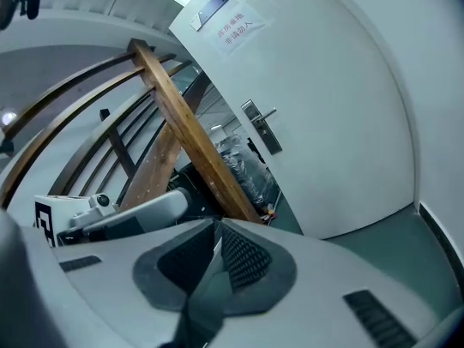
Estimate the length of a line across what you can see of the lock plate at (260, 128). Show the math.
Physical size ≈ 34.3 cm
Edge pixels: (246, 102), (278, 152)
Size in the image = √((278 - 246)² + (152 - 102)²) = 59 px
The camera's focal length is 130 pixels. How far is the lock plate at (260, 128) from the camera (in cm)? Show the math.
Depth = focal length · physical size / size in the image = 130 · 34.3 / 59 = 75.6 cm
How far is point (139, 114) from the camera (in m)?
2.317
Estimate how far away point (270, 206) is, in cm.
148.9
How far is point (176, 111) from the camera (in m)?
0.885
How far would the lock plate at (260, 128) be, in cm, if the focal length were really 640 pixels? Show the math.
Depth = focal length · physical size / size in the image = 640 · 34.3 / 59 = 372.1 cm
